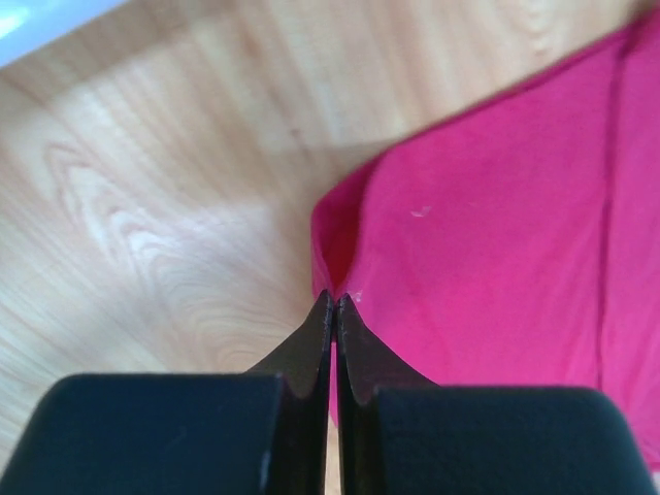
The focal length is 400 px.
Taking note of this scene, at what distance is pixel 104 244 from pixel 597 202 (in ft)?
0.934

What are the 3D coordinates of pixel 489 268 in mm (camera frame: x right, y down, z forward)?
(97, 12, 255)

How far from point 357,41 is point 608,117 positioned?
0.160 m

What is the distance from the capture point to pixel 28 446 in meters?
0.030

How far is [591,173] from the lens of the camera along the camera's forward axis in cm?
24.6

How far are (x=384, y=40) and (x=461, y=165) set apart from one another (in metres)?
0.076

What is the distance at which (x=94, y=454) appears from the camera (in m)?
0.030

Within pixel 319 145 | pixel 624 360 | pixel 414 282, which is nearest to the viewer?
pixel 319 145

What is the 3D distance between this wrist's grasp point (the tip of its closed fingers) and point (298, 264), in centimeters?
6.2

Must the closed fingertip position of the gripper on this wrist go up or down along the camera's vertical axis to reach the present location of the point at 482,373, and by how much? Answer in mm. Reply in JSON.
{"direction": "down", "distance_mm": 74}

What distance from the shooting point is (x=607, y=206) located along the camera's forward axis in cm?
26.5

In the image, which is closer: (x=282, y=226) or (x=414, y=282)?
(x=282, y=226)

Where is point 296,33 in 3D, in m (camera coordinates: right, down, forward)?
(-0.016, -0.084, 0.155)

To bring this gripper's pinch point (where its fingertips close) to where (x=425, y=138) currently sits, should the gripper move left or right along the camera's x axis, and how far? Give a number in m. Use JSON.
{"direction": "right", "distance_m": 0.044}

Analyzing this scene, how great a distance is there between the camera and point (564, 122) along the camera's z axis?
0.220m

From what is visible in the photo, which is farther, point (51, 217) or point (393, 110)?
point (393, 110)

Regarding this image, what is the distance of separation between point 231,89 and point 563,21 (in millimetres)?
162

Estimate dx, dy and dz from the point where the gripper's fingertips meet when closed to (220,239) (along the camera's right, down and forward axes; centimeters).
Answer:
(-5.3, -2.5, 3.7)

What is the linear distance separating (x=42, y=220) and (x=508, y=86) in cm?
21.7

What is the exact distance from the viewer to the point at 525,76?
19.9cm

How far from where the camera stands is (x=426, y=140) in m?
0.196

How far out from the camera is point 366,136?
0.186 metres

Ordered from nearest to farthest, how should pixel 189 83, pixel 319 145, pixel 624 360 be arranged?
pixel 189 83 → pixel 319 145 → pixel 624 360

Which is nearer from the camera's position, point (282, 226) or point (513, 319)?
point (282, 226)

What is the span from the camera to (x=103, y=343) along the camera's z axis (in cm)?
19.0

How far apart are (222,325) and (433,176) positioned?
0.438 feet

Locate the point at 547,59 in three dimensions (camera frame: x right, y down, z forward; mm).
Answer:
(105, -96, 199)
